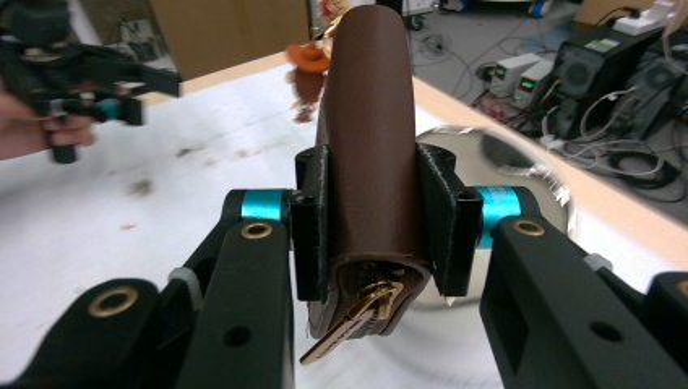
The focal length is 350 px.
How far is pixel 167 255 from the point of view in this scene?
0.31 meters

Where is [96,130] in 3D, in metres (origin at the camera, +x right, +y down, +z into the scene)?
(-0.324, -0.083, 0.459)

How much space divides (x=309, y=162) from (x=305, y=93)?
0.20m

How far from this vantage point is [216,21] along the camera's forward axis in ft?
4.25

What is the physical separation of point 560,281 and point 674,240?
0.34 meters

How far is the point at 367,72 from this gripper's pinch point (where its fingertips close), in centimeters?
6.4

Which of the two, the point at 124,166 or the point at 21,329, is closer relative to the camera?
the point at 21,329

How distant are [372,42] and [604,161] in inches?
57.94

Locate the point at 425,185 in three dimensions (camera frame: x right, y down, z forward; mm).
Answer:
(24, -3, 104)

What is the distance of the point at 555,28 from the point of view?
2.21m

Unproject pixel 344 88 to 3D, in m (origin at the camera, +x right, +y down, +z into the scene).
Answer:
(0.001, -0.043, 0.143)

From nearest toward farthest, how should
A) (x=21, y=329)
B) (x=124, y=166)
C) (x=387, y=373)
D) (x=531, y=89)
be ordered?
(x=387, y=373) < (x=21, y=329) < (x=124, y=166) < (x=531, y=89)

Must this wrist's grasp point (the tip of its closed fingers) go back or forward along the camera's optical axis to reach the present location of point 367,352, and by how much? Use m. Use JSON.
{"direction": "forward", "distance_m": 0.127}

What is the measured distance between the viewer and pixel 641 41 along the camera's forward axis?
3.986ft

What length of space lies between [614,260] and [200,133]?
44.6cm

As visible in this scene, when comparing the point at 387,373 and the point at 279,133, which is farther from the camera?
the point at 279,133

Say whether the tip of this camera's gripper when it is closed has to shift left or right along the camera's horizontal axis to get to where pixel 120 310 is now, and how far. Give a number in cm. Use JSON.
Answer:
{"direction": "left", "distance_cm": 4.5}

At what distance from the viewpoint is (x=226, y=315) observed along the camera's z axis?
0.183 ft

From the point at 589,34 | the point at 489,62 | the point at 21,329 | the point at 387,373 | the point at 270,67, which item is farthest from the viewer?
the point at 489,62

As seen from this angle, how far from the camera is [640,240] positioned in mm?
296

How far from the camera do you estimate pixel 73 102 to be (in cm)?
28.0

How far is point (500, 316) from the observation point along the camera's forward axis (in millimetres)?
77

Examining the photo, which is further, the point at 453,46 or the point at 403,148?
the point at 453,46

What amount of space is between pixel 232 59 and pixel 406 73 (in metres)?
1.42

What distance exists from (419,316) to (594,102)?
4.755ft

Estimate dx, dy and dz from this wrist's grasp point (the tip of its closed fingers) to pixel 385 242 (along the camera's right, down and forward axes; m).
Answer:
(0.002, 0.006, -0.018)

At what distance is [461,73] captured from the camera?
6.092 feet
